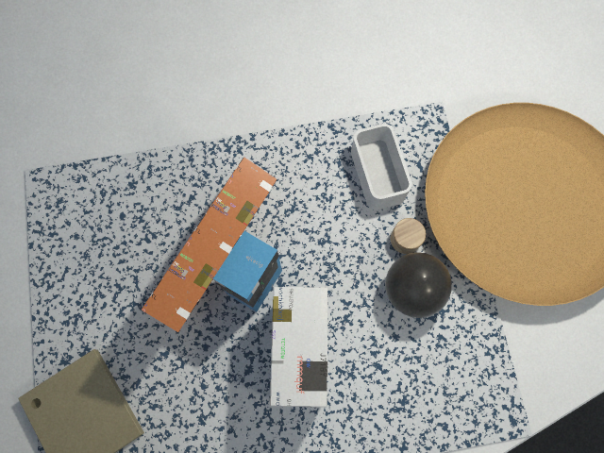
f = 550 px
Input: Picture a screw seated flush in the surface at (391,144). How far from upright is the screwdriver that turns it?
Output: 87°
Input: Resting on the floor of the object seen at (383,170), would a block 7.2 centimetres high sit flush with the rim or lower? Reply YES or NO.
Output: NO
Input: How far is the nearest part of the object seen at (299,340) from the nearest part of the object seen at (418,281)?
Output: 6.3 centimetres
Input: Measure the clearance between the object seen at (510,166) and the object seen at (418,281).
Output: 1.0 centimetres
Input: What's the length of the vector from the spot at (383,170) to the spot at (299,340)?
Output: 23.7 centimetres
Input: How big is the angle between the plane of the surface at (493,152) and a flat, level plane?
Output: 0°
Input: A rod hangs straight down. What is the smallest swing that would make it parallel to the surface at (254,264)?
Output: 90°
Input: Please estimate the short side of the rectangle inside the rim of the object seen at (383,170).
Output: 3.9 centimetres
